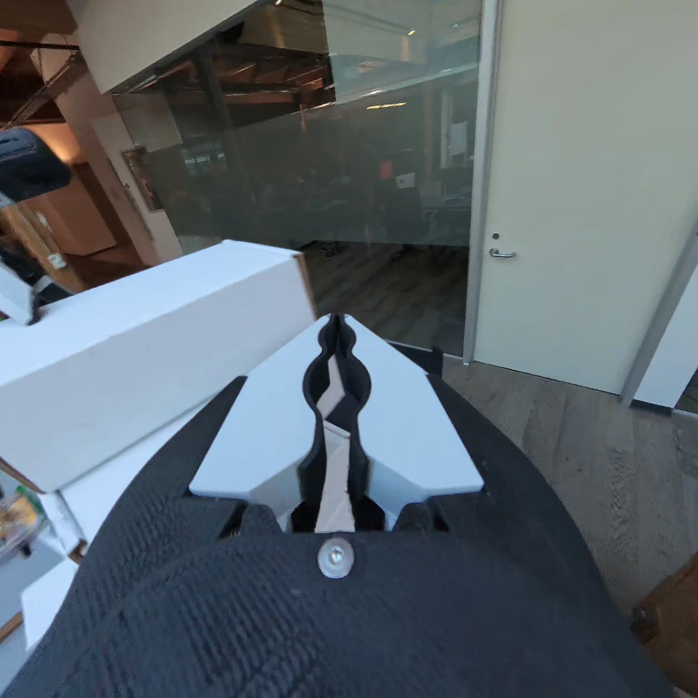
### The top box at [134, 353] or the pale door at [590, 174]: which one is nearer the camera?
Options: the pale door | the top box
the top box

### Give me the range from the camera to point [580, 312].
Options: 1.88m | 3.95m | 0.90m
1.88m

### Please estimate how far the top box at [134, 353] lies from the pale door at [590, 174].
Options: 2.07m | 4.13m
2.07m

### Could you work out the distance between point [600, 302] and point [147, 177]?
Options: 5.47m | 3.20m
5.47m

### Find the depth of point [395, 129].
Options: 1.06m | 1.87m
1.87m

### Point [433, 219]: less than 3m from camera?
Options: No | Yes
Yes

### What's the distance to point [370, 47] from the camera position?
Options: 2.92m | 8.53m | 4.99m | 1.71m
1.71m

